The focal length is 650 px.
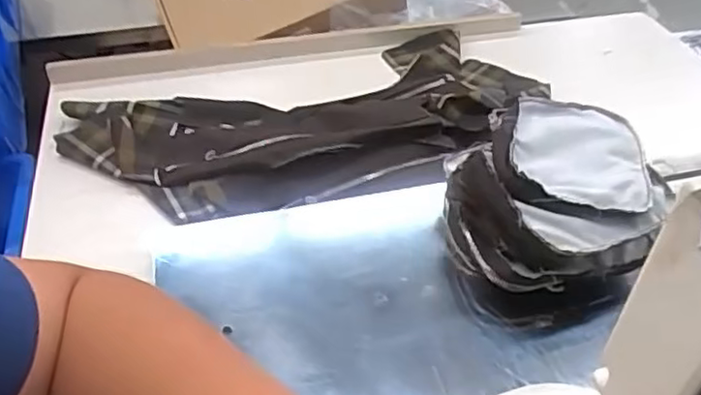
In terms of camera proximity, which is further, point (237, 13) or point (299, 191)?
point (237, 13)

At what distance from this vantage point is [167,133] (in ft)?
2.24

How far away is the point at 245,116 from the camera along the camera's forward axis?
0.72 m

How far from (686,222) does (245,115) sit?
21.54 inches

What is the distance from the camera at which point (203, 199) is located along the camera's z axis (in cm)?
60.7

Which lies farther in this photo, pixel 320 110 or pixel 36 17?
pixel 36 17

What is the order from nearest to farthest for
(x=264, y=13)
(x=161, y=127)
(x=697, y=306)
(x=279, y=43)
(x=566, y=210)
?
1. (x=697, y=306)
2. (x=566, y=210)
3. (x=161, y=127)
4. (x=279, y=43)
5. (x=264, y=13)

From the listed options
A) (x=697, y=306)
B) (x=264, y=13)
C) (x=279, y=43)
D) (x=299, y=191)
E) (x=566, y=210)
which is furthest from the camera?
(x=264, y=13)

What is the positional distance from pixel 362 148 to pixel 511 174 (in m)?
0.18

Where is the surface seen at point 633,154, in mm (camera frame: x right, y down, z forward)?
(230, -35, 531)

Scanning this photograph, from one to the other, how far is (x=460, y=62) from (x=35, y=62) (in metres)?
0.65

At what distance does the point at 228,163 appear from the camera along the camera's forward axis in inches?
24.42

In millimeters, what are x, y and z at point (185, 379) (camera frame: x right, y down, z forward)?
(-85, 94, 338)

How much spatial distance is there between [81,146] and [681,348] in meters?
0.57

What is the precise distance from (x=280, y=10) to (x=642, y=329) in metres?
0.90

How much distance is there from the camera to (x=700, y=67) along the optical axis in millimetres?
824

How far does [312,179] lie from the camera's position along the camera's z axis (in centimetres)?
61.3

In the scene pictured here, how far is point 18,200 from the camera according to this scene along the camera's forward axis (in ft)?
2.86

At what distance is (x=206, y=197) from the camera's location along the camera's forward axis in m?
0.61

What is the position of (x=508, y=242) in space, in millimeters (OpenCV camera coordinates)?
(121, 34, 500)

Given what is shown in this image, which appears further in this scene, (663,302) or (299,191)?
(299,191)

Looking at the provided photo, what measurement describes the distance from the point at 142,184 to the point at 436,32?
431mm

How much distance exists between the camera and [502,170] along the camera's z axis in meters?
0.49
